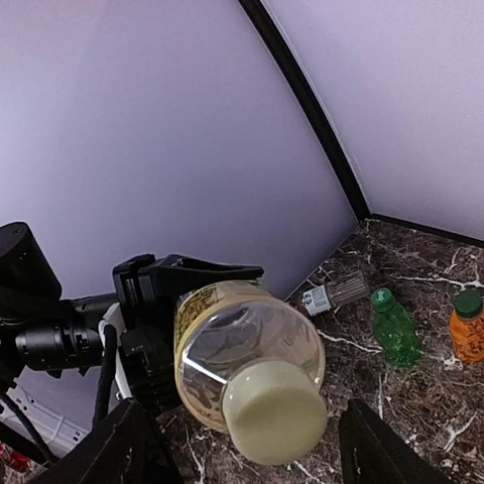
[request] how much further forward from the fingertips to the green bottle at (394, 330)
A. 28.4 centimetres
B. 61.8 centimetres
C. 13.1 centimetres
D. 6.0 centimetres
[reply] A
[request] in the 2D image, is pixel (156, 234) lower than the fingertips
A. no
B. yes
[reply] A
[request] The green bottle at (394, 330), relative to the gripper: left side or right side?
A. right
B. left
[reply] A
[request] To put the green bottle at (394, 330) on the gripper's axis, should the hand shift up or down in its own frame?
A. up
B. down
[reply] B
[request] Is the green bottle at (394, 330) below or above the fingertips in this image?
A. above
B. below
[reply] A
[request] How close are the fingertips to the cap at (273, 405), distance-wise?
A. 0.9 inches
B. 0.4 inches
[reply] B
